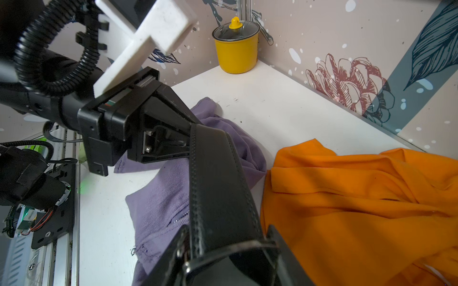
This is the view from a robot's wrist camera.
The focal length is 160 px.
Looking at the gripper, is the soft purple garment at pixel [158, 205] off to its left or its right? That's left.
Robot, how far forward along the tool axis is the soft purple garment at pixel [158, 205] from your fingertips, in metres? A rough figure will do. About 0.07 metres, forward only.
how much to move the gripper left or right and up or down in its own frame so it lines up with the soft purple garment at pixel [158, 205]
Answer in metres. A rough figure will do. The gripper should go 0.08 metres left and 0.05 metres down.
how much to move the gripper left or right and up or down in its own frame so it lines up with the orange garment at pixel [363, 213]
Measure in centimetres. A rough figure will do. To line the gripper up with the orange garment at pixel [363, 213] in its own frame, it should move 21 centimetres right and 12 centimetres down.
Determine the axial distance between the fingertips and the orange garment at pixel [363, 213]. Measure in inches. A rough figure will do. 5 inches in the pointing direction.
